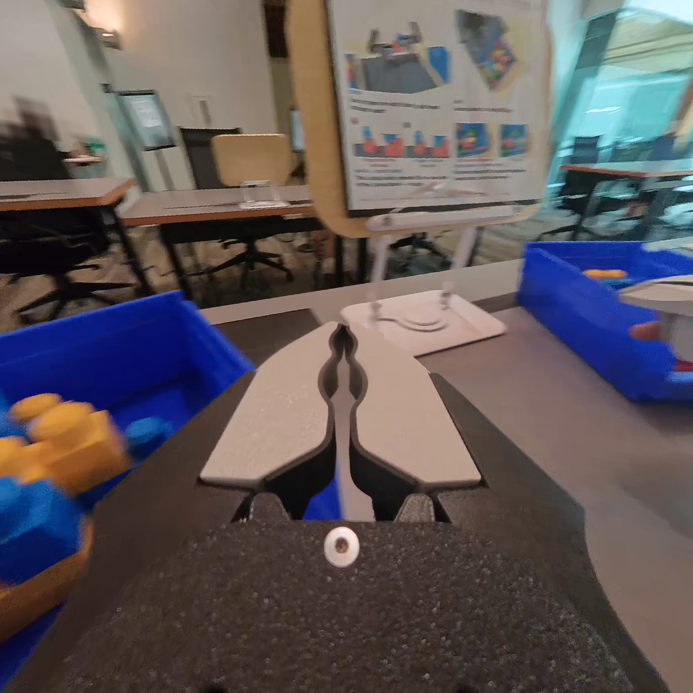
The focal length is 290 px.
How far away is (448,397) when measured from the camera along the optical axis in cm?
8.6

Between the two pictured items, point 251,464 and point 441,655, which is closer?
point 441,655

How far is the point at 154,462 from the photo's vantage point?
0.07m

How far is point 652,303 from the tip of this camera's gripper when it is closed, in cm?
24.6

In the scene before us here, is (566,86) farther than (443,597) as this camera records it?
Yes

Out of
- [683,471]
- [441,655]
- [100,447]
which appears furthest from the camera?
[683,471]

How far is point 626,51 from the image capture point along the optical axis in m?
4.24

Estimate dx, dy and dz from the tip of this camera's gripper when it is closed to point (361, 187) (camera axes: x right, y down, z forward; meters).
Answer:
(0.017, -0.168, 0.180)

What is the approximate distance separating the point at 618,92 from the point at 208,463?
7228 mm

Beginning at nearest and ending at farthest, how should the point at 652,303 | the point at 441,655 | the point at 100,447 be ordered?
the point at 441,655 < the point at 100,447 < the point at 652,303

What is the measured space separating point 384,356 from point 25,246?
2.23 metres

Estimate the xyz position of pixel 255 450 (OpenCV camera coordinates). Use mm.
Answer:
(-22, 25, 69)

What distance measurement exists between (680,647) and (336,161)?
17.71 inches

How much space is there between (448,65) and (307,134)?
0.18 metres

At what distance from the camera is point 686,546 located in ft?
0.70

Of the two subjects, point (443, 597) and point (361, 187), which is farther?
point (361, 187)

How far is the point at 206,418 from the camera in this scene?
77 millimetres

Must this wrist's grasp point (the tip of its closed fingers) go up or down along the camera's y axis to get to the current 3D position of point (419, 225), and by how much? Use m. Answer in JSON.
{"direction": "up", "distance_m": 0.135}

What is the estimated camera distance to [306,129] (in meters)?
0.29

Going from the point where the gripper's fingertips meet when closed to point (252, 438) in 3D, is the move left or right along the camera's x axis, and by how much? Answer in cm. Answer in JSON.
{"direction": "left", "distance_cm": 2.2}

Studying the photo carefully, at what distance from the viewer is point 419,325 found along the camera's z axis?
0.45m

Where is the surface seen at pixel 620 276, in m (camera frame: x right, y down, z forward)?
(0.457, -0.117, 0.485)

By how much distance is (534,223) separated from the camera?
4036 millimetres

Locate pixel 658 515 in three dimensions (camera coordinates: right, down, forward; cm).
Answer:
(24.8, 13.4, 23.1)

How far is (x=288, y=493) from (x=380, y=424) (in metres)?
0.03

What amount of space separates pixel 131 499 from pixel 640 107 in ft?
23.49

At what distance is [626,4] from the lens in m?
3.87
